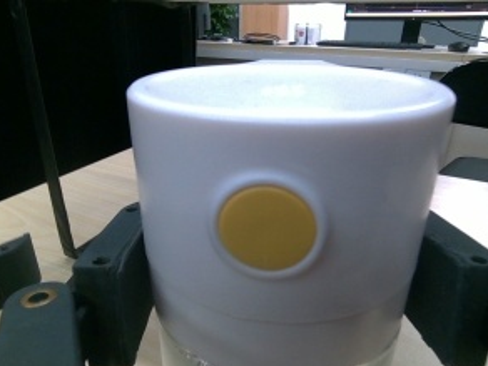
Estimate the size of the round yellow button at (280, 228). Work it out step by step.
Real size: about 1.6 cm
Edges: (218, 228), (316, 228)
Apparent size = 316 - 218 = 98 px
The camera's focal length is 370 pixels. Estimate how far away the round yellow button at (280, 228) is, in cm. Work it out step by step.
Distance = focal length * real size / apparent size = 370 * 1.6 / 98 = 6.0 cm
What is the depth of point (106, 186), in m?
0.489
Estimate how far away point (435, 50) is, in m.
1.393
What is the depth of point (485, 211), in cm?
43.4
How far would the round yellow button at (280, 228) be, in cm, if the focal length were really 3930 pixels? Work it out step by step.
Distance = focal length * real size / apparent size = 3930 * 1.6 / 98 = 64.2 cm
